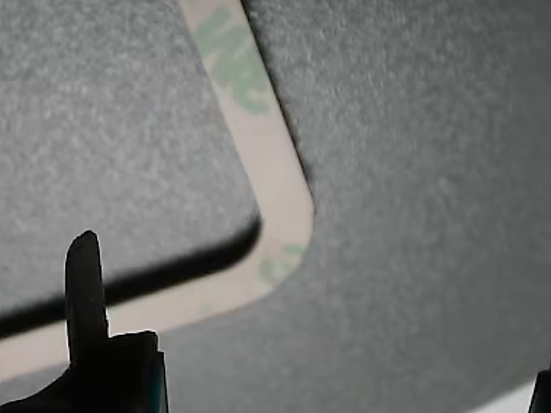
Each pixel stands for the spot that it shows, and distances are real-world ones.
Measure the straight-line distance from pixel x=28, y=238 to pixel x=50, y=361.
The straight-line distance between pixel x=28, y=238 and pixel x=50, y=361 is 1.2 inches.
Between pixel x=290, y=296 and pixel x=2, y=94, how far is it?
The real-world distance between pixel x=2, y=94 and pixel x=290, y=296 is approximately 3.0 inches.
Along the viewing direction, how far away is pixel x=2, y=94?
In this image, the depth of pixel x=2, y=94 is roughly 7.4 inches.
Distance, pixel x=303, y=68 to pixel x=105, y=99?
Measured point to point, pixel x=303, y=68 and pixel x=105, y=99 are 1.5 inches apart.
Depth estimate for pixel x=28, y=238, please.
Judging by eye, pixel x=28, y=238 is 8.1 inches from the camera.
